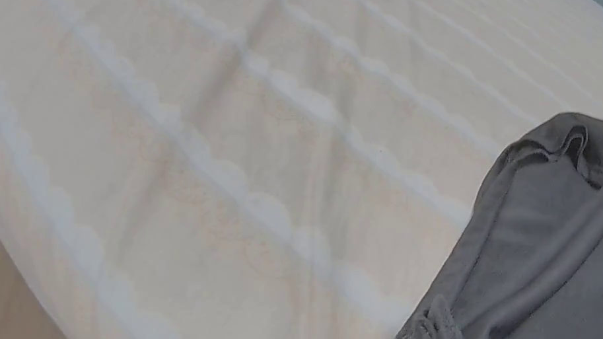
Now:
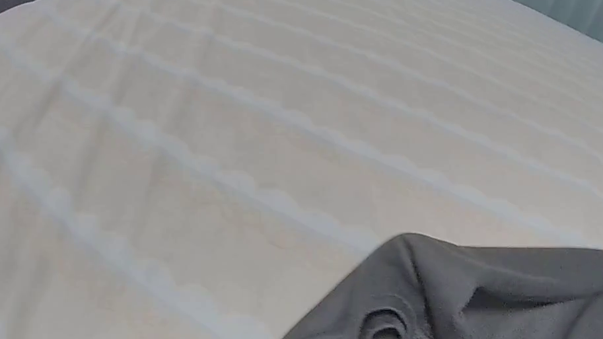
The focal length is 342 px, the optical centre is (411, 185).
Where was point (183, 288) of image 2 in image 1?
[457, 115]
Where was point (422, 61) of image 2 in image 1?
[548, 33]
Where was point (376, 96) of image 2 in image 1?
[527, 48]
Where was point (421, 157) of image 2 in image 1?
[561, 93]
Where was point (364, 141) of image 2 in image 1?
[528, 72]
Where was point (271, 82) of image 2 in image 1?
[463, 18]
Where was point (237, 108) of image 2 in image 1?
[449, 28]
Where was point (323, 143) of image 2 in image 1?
[507, 66]
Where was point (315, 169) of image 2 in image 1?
[508, 79]
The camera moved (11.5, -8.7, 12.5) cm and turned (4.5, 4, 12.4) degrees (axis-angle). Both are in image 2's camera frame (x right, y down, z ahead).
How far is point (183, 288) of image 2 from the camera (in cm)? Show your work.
Match in image 1: (457, 115)
Lens distortion: too large to triangulate
Estimated depth ≈ 14.0 cm
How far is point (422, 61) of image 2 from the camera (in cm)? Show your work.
Match in image 1: (548, 33)
Lens distortion: too large to triangulate
Estimated depth ≈ 39.5 cm
